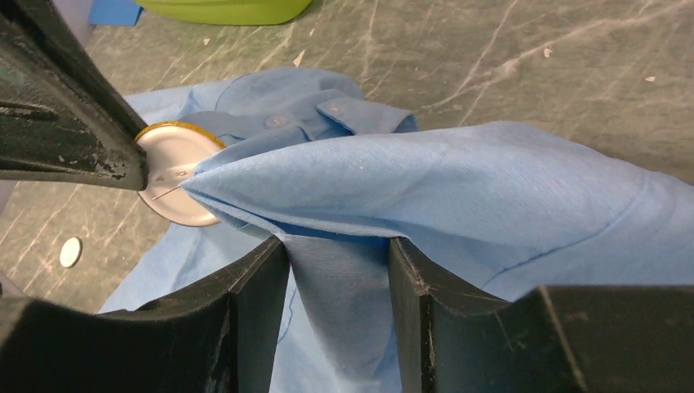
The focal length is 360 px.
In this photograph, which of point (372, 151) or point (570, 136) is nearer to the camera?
point (372, 151)

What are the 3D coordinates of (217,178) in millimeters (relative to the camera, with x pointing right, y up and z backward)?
(-47, 6, -123)

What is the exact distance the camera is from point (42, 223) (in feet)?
1.798

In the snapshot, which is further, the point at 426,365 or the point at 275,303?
the point at 275,303

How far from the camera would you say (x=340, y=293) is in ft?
0.476

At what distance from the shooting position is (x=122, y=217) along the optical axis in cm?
47.3

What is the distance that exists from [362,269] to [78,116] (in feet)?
0.374

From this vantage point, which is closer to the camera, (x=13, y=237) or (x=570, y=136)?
(x=570, y=136)

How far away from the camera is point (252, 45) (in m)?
0.460

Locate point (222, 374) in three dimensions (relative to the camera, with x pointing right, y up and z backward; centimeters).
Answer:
(-2.7, -3.7, -7.3)

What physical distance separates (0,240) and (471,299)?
79.9 centimetres

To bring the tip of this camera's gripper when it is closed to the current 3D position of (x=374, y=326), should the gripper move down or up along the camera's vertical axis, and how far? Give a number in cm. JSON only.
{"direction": "down", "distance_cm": 3.9}

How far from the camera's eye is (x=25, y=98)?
11.8 centimetres

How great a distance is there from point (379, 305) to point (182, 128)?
104 millimetres

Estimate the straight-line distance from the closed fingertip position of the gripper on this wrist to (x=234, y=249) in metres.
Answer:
0.247

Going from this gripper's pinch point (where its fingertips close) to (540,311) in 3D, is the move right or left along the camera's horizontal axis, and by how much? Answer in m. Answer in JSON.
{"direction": "right", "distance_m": 0.025}

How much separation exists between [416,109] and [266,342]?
27.6 centimetres

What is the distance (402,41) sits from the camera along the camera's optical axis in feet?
1.201

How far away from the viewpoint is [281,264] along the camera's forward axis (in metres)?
0.130

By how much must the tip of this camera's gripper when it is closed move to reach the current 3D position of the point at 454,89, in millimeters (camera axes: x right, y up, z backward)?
(99, 116, -179)

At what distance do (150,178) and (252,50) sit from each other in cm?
37.8

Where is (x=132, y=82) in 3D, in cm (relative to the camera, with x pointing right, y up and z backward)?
(-34.9, 17.7, -55.4)

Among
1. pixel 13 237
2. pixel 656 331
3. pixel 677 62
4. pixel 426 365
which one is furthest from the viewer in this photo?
pixel 13 237

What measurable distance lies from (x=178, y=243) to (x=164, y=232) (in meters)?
0.044

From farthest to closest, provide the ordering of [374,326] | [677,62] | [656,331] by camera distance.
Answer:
[677,62], [374,326], [656,331]

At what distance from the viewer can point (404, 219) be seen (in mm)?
141

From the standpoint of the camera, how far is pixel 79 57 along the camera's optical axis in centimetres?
12.4
